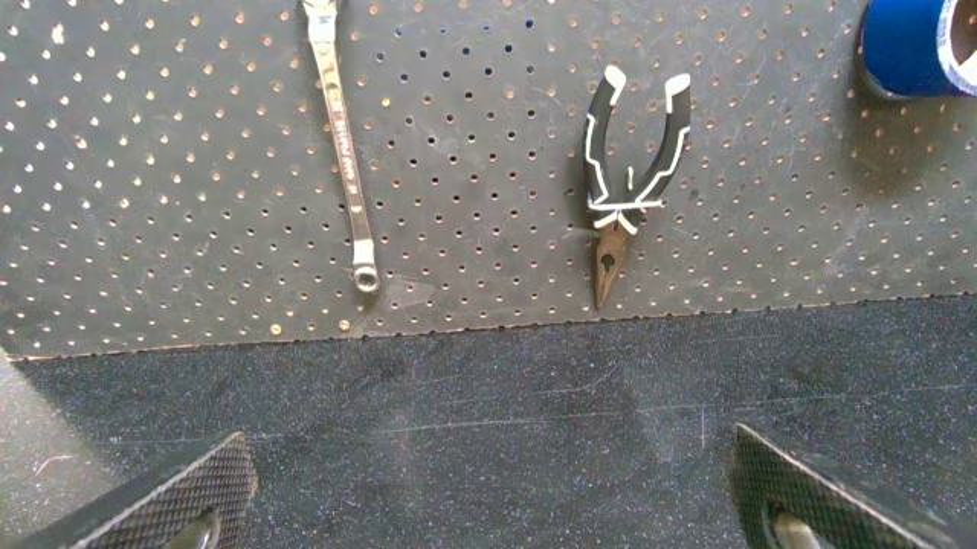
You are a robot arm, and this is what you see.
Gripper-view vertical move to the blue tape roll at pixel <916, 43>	up
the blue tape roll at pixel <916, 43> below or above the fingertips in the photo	above
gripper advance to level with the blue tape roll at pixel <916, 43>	25.0 cm
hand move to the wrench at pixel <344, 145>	left 9.9 cm, then up 0.9 cm, then forward 23.6 cm
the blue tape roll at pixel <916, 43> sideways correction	right 23.0 cm
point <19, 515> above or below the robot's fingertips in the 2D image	below
